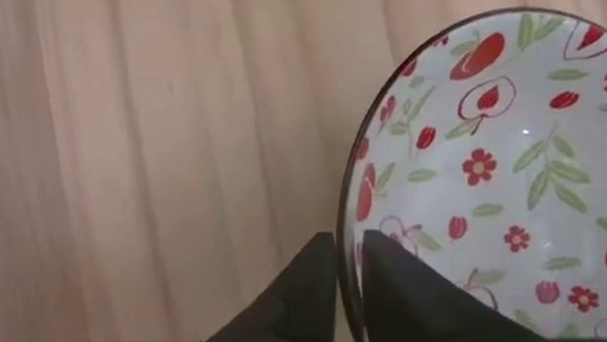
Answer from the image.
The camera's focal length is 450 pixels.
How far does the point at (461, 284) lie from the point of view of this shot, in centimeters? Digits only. 14.9
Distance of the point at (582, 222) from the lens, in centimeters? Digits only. 14.8
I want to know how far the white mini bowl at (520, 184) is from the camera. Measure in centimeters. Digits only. 15.2
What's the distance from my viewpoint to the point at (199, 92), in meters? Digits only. 0.147
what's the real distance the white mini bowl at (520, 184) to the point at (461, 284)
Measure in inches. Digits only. 1.6
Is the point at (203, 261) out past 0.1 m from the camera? yes
